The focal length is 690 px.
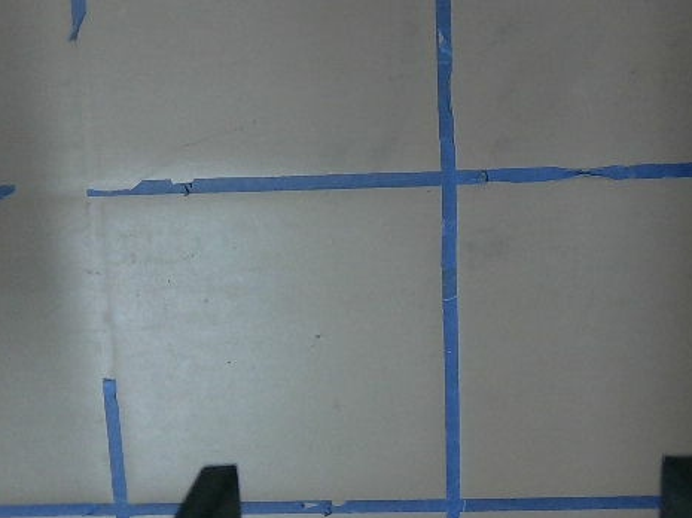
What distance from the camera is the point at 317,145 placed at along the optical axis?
1.552ft

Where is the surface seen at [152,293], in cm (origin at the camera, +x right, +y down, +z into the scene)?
(-13.7, 2.4, 50.5)

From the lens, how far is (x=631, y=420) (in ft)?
1.60

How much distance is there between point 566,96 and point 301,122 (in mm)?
179

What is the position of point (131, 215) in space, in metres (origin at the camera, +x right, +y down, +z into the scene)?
(-0.149, -0.031, 0.495)

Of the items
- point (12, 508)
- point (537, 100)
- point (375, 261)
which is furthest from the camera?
point (12, 508)

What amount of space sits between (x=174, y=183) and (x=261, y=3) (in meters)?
0.14

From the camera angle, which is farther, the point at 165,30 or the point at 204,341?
the point at 204,341

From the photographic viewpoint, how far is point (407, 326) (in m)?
0.49

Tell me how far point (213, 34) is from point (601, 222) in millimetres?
293

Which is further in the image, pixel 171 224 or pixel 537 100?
pixel 171 224

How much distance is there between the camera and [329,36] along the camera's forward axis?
1.505ft

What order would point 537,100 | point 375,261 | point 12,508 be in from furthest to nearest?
point 12,508 → point 375,261 → point 537,100

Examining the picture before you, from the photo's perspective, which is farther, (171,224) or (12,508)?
(12,508)

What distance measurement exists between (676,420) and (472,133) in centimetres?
25.1

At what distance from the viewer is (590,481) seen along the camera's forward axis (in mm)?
498

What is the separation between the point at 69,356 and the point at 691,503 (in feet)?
1.55

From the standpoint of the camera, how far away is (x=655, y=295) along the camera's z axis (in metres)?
0.47

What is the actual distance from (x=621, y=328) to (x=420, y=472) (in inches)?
7.00

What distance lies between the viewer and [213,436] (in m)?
0.52

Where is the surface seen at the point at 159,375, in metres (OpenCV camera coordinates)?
(-0.134, 0.084, 0.515)

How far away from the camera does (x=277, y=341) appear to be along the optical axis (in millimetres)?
502

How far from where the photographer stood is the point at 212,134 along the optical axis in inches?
18.86
